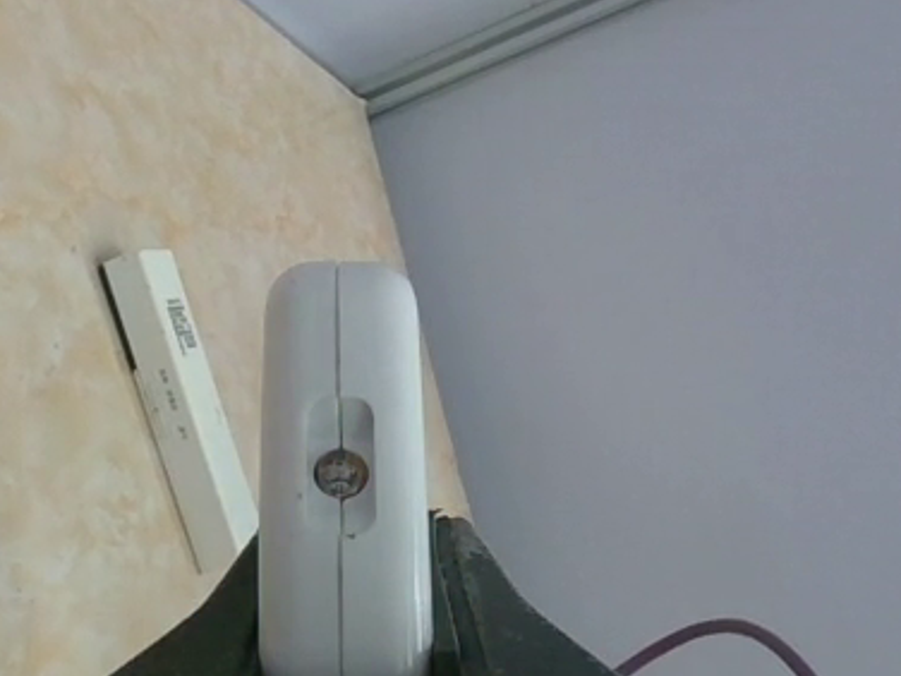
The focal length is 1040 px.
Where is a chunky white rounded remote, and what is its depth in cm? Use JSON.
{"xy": [341, 372], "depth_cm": 10.6}
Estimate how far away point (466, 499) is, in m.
0.89
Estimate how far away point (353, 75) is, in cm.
95.5
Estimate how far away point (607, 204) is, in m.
0.90
